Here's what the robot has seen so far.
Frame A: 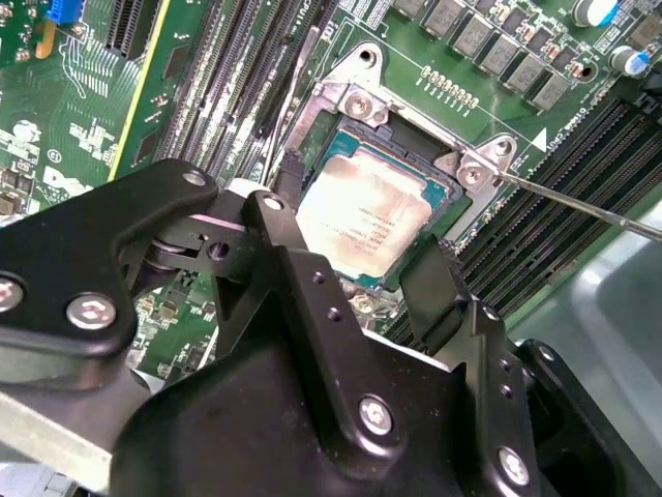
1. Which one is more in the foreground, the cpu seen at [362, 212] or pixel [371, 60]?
Pixel [371, 60].
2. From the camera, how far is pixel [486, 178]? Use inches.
5.7 inches.
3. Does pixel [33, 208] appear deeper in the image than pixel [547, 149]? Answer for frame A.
Yes.
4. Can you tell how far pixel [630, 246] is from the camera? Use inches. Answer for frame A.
6.2 inches.
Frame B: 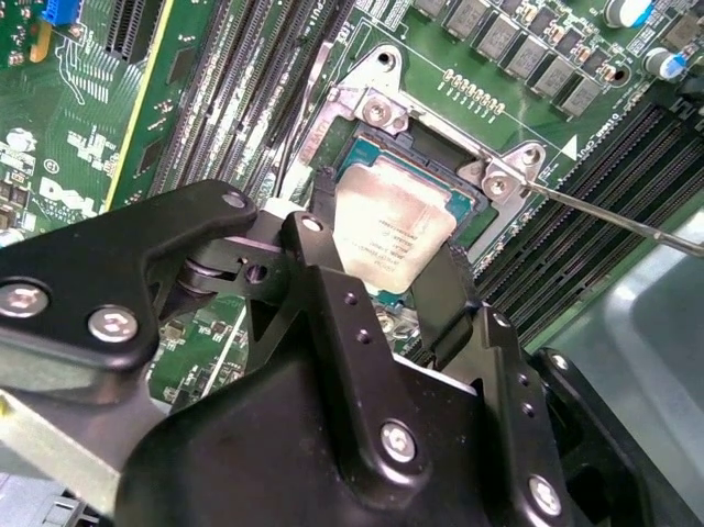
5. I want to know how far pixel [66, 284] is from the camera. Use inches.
2.5 inches.
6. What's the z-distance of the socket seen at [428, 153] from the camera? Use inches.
5.6 inches.
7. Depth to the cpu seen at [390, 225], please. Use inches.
5.9 inches.
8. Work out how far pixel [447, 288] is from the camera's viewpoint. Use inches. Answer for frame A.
5.1 inches.
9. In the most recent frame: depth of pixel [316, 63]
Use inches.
5.1 inches.
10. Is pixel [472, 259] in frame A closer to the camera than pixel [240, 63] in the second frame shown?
No.
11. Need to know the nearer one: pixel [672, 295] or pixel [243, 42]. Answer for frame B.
Pixel [243, 42].
